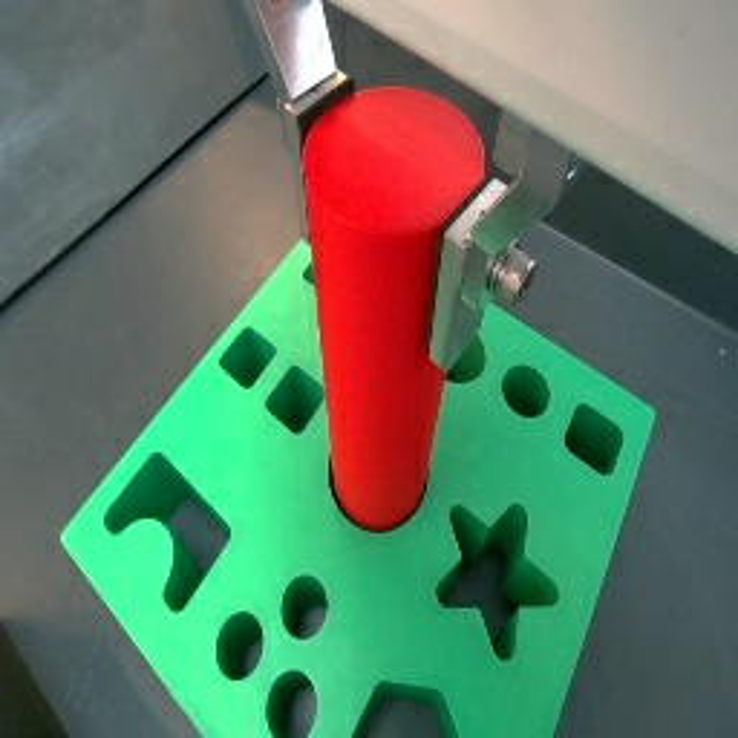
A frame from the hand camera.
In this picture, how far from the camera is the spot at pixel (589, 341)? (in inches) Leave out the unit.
12.9
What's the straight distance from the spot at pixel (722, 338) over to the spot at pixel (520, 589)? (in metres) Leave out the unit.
0.225
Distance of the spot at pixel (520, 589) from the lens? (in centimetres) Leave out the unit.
23.5
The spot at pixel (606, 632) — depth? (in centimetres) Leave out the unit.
24.6
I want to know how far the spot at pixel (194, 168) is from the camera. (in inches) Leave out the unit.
16.7
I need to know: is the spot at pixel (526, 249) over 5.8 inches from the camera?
Yes.
